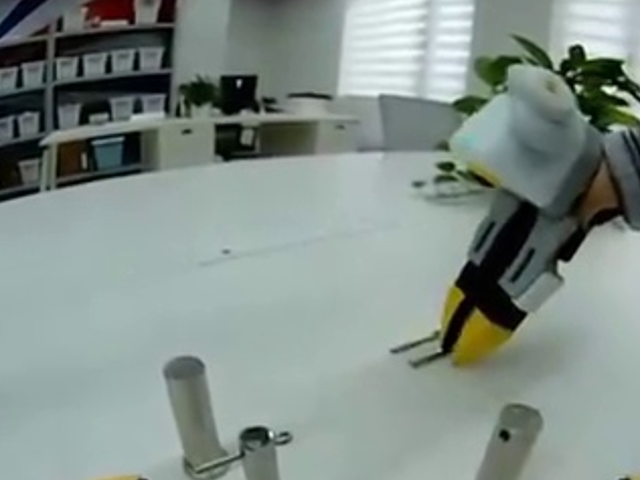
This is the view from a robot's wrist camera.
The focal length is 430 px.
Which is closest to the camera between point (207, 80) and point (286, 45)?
point (207, 80)
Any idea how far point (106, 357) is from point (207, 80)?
338cm
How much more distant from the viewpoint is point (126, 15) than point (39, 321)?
400cm
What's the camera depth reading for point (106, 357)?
29cm
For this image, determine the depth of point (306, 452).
21cm
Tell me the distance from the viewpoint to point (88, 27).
400cm
